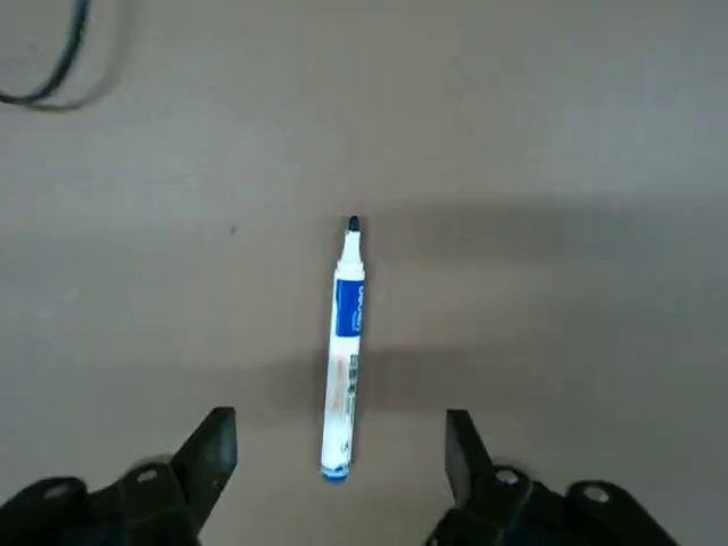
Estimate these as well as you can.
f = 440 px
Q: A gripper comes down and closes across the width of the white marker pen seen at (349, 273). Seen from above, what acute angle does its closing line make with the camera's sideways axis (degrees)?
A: 0 deg
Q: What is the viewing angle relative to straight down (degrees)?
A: 8 deg
